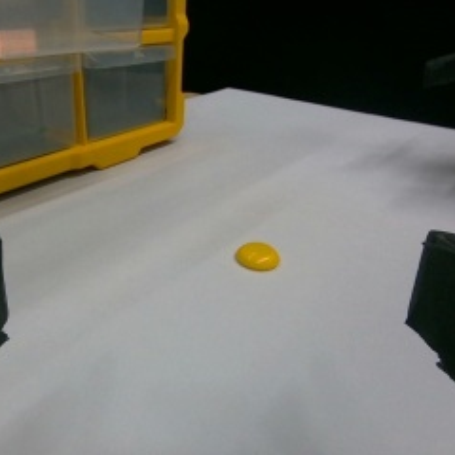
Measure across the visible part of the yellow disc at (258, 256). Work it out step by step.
Real size ≈ 2.9 cm
Edge pixels: (236, 256), (279, 256)
Size in the image = 279 − 236 = 43 px
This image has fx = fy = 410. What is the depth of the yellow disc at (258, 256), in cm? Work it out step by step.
Depth = focal length × real size ÷ size in the image = 410 × 2.9 ÷ 43 = 27.7 cm
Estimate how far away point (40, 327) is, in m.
0.216
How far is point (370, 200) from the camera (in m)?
0.359
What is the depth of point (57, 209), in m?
0.327
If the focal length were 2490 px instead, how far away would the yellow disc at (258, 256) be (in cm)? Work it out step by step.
Depth = focal length × real size ÷ size in the image = 2490 × 2.9 ÷ 43 = 167.9 cm
